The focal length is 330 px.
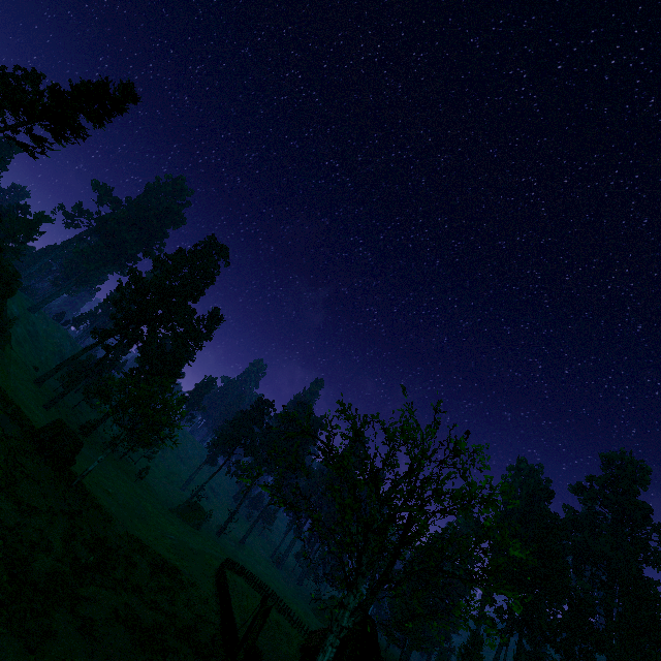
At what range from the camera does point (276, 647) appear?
38375 mm

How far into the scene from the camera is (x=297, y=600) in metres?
67.7

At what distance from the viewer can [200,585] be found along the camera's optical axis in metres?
31.4

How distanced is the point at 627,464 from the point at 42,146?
119 meters

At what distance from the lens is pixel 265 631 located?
3962cm

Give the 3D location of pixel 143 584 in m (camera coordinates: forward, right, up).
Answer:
(21.45, -12.17, -16.46)

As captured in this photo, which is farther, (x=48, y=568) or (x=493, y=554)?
(x=493, y=554)

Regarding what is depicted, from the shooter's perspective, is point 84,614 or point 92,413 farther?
point 92,413

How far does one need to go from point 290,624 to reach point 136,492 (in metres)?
29.6

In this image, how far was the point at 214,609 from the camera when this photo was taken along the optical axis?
92.7ft

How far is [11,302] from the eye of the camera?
72.9m

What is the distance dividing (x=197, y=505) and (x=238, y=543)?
20.8 metres

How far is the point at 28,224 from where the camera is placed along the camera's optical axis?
73.6m

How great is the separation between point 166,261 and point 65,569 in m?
57.2

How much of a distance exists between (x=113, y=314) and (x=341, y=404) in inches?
2089

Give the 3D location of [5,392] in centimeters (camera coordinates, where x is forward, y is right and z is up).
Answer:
(2759, -2712, -522)

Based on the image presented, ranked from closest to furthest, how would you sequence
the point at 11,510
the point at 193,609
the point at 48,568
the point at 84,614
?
the point at 84,614 → the point at 48,568 → the point at 11,510 → the point at 193,609

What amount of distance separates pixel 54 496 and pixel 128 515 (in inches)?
760

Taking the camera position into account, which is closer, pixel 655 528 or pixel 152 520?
pixel 152 520

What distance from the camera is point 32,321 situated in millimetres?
78188

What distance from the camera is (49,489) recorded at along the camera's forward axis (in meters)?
21.8

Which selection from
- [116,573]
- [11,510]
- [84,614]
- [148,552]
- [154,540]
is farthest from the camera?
[154,540]

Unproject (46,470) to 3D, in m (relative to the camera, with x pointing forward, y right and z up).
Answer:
(22.97, -19.70, -9.73)
